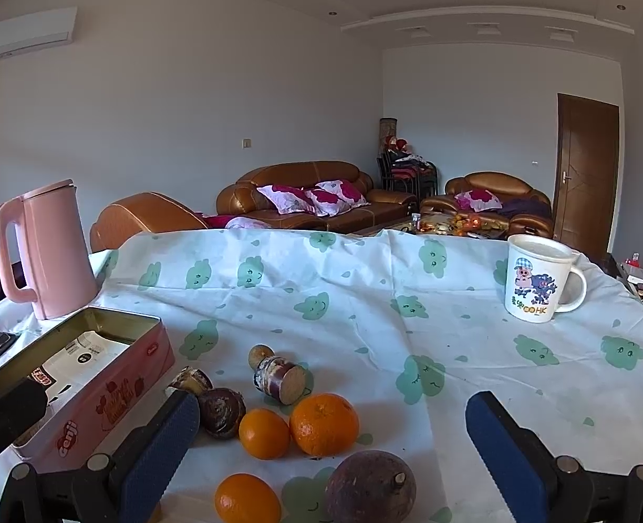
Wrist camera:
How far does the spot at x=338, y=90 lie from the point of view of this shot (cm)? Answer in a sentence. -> Measured from the camera, the spot at x=338, y=90 is 376.8 centimeters away.
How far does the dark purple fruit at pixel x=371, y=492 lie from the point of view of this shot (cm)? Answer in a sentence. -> Measured from the camera, the dark purple fruit at pixel x=371, y=492 is 12.6 centimeters away.
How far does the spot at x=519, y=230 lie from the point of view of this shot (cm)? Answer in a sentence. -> Measured from the camera, the spot at x=519, y=230 is 278.2 centimeters away.
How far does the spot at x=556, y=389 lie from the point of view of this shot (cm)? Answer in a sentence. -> Measured from the camera, the spot at x=556, y=389 is 22.8 centimeters away.
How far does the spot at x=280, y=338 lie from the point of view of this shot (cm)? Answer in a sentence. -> Measured from the camera, the spot at x=280, y=338 is 33.8 centimeters away.
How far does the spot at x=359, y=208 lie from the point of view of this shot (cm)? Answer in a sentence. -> Measured from the camera, the spot at x=359, y=208 is 316.1 centimeters away.
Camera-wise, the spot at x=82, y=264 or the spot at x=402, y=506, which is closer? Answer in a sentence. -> For the spot at x=82, y=264 versus the spot at x=402, y=506, closer to the camera is the spot at x=402, y=506.
